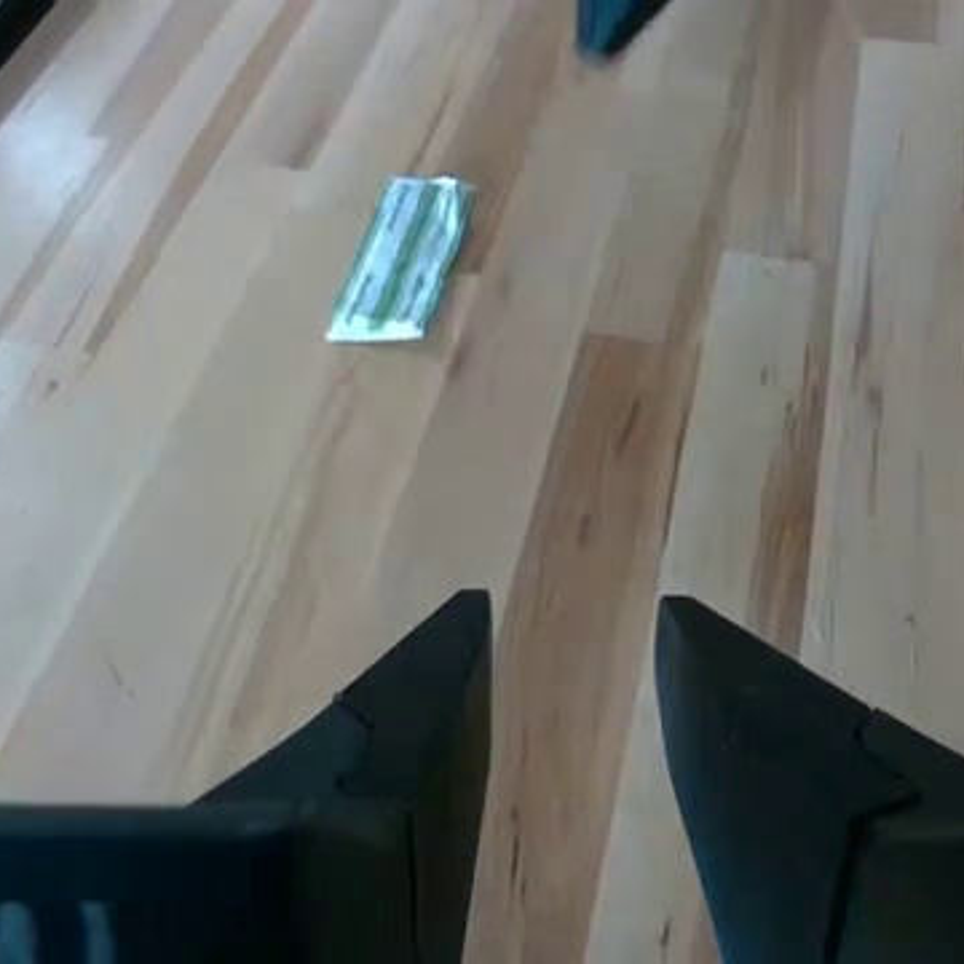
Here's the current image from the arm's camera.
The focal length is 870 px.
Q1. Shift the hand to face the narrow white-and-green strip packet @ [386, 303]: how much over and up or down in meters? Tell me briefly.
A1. Go 0.058 m to the left and 0.009 m up.

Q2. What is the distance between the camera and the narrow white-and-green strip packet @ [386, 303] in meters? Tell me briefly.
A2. Approximately 0.334 m.

